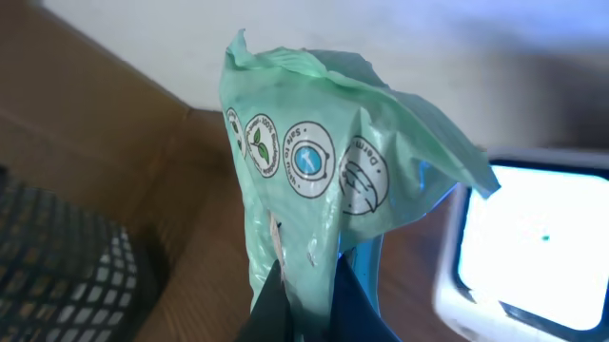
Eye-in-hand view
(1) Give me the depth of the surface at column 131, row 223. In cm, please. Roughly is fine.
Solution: about 72cm
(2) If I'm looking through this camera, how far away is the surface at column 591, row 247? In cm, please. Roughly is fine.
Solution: about 14cm
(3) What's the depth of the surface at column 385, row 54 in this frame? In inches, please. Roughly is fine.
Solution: about 9in
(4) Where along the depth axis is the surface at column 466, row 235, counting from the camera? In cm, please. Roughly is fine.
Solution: about 18cm
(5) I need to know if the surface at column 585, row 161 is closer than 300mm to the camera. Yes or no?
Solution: yes
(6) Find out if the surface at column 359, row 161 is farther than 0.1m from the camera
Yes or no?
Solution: no
